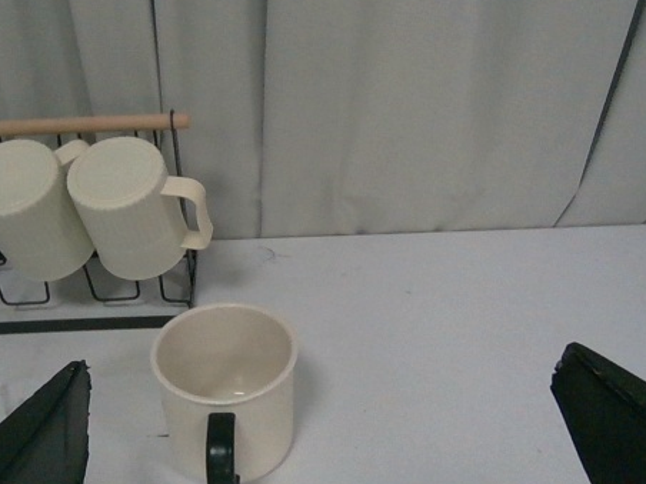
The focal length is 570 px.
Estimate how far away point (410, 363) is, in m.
0.462
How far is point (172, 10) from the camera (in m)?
0.465
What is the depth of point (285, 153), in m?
0.553
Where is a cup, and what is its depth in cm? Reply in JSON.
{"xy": [225, 357], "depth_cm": 42.0}
